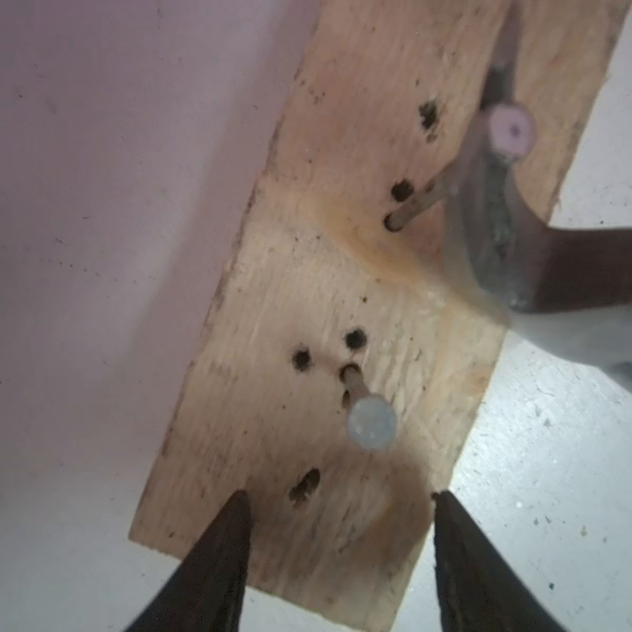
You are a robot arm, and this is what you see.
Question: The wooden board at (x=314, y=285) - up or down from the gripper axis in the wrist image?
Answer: up

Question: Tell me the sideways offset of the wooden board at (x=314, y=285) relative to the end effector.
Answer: left by 0.7 cm

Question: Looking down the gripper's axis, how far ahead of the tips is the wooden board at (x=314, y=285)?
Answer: 2.7 cm

